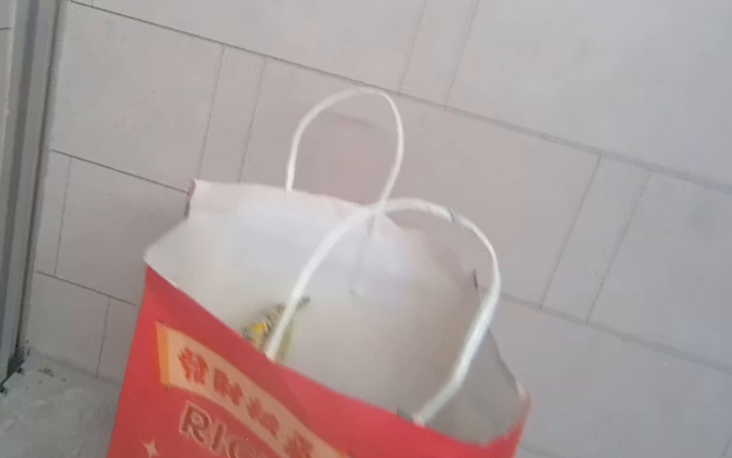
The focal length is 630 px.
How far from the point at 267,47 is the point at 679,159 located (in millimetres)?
347

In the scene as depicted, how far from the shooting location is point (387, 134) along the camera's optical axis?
56.5 centimetres

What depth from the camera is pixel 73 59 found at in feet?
1.786

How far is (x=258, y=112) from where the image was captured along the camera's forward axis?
563mm

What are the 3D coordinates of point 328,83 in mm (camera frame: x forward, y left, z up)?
(552, 36, 122)

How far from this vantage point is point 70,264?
60.9 centimetres

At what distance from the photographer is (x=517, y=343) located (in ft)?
2.012

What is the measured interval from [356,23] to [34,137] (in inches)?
11.86

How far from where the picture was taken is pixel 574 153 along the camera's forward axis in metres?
0.556

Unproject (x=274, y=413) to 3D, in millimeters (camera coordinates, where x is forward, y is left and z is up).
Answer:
(273, 40, -70)

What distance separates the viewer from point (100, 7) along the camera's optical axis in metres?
0.528

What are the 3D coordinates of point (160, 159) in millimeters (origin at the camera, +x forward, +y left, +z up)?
(578, 199, 62)

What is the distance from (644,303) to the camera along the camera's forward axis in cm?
59.1

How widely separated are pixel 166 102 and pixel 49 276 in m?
0.214

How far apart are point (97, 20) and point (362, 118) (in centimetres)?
25.9

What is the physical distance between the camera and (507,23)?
52.3 centimetres

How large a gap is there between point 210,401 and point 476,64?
35.9 cm
